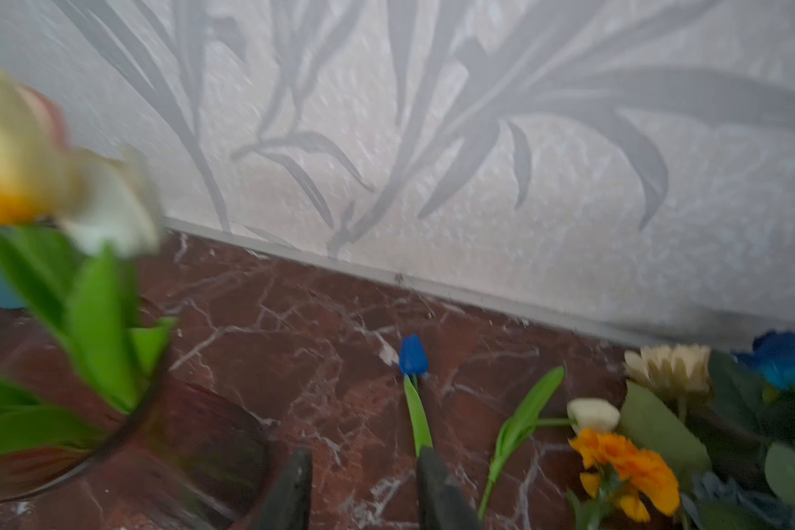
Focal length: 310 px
If I stand where the camera is, which way do I move my hand to go from the vase to the blue tulip at 413,358, left or right? Answer: right
If air were blown at the vase from the photo's middle outward, which way would the vase be pushed, right or left? Answer: left
Cutting a taut straight cable from the camera to each object, which object, the vase or the blue tulip at 413,358, gets the shorter cable? Answer: the vase
If the blue tulip at 413,358 were turned to face away from the cream tulip at 591,413, which way would it face in the image, right or left? Answer: left
If the photo were rotated a quarter turn clockwise, would the yellow tulip at 0,176 end up nearer the bottom or top? Answer: top
Seen from the camera, to align the gripper with the yellow tulip at 0,176, should I move the yellow tulip at 0,176 right or left? Answer: right
